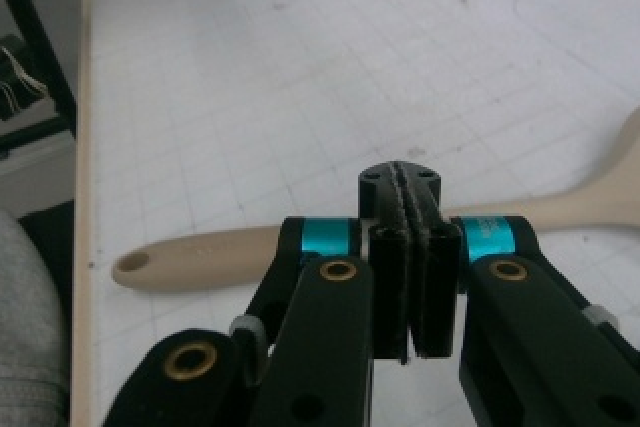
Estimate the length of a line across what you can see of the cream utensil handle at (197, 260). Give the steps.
Actual span ≈ 2.1 cm
Edge pixels: (194, 237), (201, 289)
Span in pixels = √((201 − 194)² + (289 − 237)²) = 52 px
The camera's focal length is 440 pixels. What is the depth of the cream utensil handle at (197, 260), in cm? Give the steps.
Depth = focal length × actual span ÷ span in pixels = 440 × 2.1 ÷ 52 = 17.8 cm
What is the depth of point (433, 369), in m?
0.150
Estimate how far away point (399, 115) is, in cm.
23.4
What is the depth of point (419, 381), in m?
0.148
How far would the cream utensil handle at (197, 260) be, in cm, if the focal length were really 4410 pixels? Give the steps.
Depth = focal length × actual span ÷ span in pixels = 4410 × 2.1 ÷ 52 = 178.1 cm
